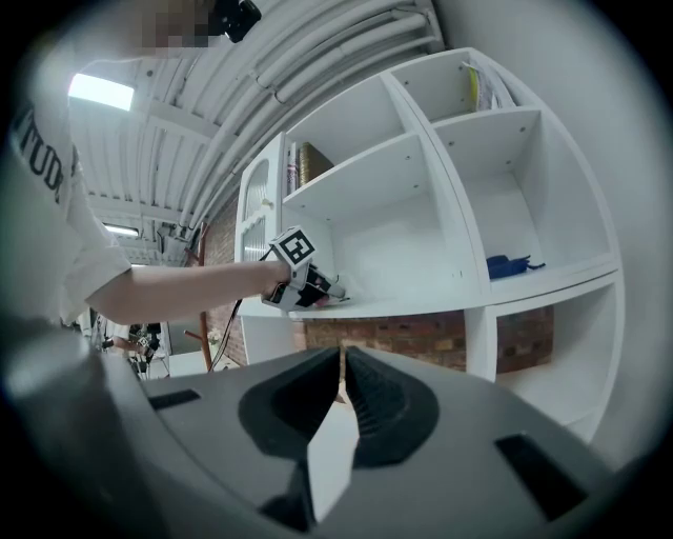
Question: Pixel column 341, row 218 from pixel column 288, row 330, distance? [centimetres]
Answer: 54.7

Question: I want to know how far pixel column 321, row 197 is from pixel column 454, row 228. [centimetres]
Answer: 34.7

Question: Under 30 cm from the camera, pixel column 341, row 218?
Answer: no

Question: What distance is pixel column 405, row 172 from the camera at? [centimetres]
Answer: 34.6

